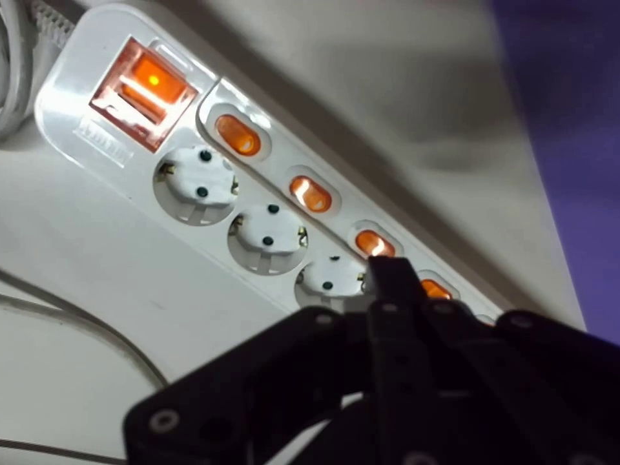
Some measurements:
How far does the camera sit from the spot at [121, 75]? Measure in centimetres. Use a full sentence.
The z-distance from the camera to the spot at [121, 75] is 19.4 centimetres.
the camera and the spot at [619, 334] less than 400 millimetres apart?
yes
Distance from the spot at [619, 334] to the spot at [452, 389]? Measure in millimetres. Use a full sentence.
The segment joining the spot at [452, 389] and the spot at [619, 334] has a length of 253 millimetres.
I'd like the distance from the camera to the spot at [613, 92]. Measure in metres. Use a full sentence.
The estimated depth of the spot at [613, 92] from the camera is 0.231 metres.
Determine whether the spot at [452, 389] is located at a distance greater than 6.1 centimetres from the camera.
yes
